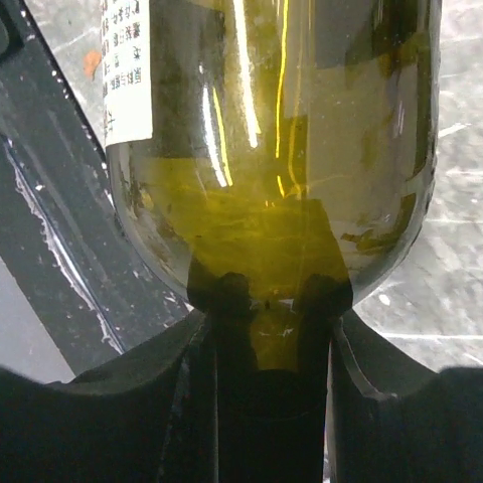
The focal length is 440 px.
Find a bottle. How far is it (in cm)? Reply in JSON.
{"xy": [270, 95], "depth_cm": 8.9}
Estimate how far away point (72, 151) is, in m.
0.293
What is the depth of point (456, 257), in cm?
26.6
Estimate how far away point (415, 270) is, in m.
0.273
